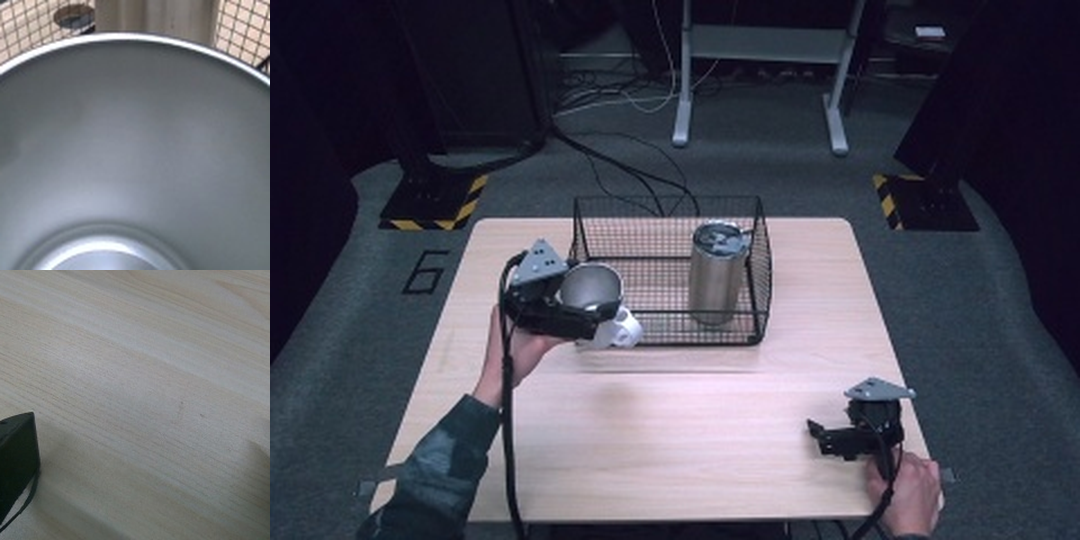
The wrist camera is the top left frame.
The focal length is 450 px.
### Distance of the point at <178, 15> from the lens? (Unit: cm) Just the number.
27.5

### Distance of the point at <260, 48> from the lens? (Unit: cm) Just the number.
46.4

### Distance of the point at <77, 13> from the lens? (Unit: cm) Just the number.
49.8

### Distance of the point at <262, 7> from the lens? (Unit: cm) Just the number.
51.1

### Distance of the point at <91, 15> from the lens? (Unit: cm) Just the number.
49.5

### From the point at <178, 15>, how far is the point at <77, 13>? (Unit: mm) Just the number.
250

